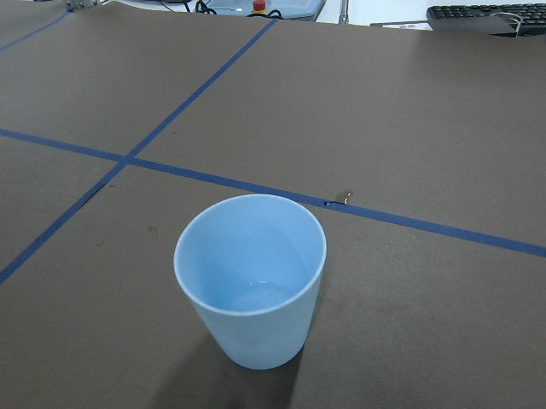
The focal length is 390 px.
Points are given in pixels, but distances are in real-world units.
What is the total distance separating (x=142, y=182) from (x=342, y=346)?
0.766 ft

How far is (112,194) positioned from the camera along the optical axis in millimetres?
359

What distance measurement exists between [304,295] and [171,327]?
123 millimetres

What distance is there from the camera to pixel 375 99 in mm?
448

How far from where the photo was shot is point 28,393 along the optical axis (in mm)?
234

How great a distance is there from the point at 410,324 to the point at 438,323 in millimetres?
17

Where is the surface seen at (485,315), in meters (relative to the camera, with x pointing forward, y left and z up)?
(0.250, -0.135, -0.072)

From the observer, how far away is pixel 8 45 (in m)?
0.66

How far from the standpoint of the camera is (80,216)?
1.121 ft

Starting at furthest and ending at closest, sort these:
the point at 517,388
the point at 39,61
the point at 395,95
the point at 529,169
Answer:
the point at 39,61
the point at 395,95
the point at 529,169
the point at 517,388

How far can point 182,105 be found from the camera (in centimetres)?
46.9

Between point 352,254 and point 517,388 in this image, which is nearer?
point 517,388

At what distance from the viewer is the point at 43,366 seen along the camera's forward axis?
0.24m

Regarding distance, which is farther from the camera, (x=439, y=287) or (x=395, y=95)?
(x=395, y=95)

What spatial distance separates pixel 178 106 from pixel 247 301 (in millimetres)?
290

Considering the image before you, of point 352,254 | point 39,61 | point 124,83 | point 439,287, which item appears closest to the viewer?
point 439,287

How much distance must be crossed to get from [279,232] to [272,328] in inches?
2.52

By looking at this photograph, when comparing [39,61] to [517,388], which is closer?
[517,388]

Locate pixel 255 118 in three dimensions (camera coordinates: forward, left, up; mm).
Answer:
(437, 20, 95)

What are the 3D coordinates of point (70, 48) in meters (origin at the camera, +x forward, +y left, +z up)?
(0.623, 0.322, 0.245)

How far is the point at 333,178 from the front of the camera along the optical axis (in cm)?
35.5

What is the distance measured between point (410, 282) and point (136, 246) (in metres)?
0.21

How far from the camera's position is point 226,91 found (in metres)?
0.48
